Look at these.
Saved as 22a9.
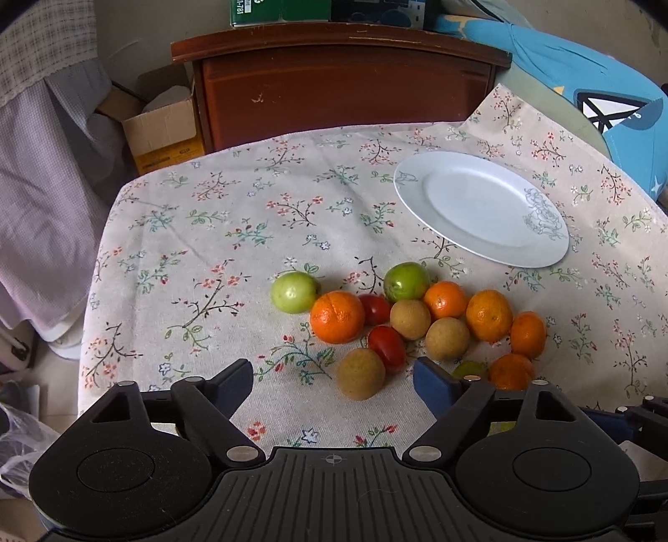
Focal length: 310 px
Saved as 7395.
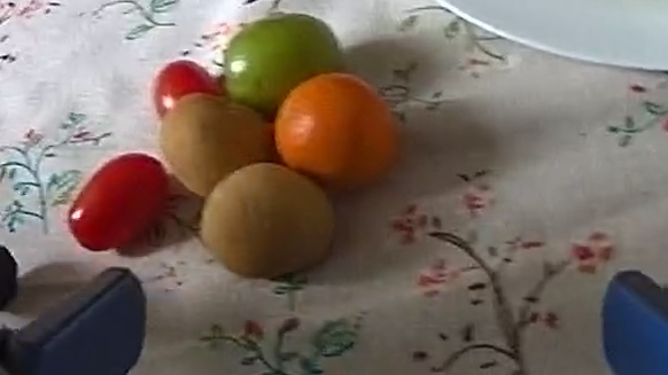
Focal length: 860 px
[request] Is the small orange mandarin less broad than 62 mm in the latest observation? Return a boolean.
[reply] true
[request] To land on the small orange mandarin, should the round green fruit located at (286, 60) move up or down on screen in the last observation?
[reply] down
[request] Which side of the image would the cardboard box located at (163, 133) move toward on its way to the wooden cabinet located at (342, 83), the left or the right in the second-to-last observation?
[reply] right
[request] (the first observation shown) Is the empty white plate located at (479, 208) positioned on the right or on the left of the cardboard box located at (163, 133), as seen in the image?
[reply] right
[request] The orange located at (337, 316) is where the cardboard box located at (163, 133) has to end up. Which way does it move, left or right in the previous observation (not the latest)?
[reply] right
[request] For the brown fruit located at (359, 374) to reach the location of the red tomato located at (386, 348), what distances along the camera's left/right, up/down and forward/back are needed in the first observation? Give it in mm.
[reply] 17 mm to the right, 10 mm up, 19 mm forward
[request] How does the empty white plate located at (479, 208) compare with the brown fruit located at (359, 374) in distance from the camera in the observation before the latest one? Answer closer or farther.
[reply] farther
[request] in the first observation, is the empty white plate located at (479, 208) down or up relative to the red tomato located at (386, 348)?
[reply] up
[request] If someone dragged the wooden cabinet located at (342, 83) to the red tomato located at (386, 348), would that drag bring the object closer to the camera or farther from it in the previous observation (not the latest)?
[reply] closer
